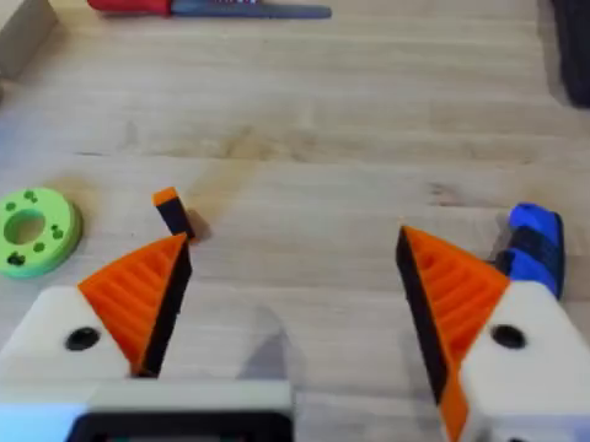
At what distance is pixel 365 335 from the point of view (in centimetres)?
39.1

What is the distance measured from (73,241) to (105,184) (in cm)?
7.0

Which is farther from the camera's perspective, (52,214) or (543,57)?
(543,57)

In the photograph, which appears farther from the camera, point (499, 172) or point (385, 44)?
point (385, 44)

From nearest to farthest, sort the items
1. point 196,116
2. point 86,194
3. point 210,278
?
point 210,278 < point 86,194 < point 196,116

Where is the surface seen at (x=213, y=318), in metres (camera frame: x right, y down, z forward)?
(-0.072, 0.086, 0.395)

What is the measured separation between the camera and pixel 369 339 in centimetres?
38.9

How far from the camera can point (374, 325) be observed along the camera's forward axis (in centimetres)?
39.4

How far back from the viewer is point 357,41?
55.3cm

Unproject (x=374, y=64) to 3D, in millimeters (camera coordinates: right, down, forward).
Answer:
(94, -187, 535)

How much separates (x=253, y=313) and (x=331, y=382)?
0.087 meters

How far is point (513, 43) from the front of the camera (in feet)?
1.808

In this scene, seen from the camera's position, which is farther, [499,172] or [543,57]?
[543,57]

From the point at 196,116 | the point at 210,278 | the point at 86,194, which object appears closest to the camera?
the point at 210,278

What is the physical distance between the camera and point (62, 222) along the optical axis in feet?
1.359

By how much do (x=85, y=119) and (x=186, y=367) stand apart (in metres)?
0.300

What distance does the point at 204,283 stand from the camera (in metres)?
0.410

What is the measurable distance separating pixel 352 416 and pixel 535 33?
503mm

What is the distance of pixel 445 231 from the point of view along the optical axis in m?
0.436

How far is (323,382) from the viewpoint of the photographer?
1.224 feet

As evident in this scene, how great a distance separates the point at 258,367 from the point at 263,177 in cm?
18.8

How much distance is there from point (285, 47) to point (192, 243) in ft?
0.911

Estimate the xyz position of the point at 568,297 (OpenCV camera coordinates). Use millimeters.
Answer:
(244, 69, 408)
